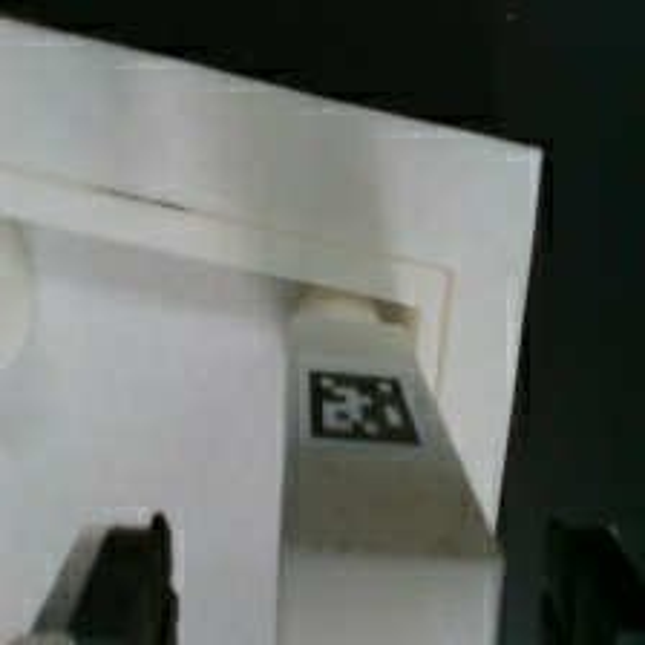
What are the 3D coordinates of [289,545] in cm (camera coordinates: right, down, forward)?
(-0.5, 1.7, 6.2)

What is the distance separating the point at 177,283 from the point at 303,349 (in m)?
0.056

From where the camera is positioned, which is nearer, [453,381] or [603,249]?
[453,381]

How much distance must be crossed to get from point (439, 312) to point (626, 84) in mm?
79

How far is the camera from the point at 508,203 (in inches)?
4.72

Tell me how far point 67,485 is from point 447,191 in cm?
13.4

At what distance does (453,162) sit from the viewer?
0.387ft

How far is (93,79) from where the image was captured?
0.369 ft

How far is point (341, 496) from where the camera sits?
0.070 m

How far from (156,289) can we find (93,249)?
0.020m

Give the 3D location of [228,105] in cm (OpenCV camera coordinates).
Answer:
(-2.5, -3.0, 11.4)

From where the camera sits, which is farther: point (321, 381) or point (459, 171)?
point (459, 171)

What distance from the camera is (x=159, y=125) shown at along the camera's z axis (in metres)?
0.114

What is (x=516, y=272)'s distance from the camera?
0.122m

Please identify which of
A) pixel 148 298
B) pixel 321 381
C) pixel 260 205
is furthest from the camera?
pixel 148 298

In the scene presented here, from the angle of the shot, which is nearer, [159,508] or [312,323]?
[312,323]

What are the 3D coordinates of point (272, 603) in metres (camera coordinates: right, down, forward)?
(-0.020, 0.057, 0.163)

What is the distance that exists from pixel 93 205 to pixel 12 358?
52 mm

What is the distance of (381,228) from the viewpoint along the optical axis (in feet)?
0.393

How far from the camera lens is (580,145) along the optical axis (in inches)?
5.75

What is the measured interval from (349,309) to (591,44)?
0.297 ft

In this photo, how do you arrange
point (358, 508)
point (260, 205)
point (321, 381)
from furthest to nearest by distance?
point (260, 205), point (321, 381), point (358, 508)

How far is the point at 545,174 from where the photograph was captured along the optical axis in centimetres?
14.7
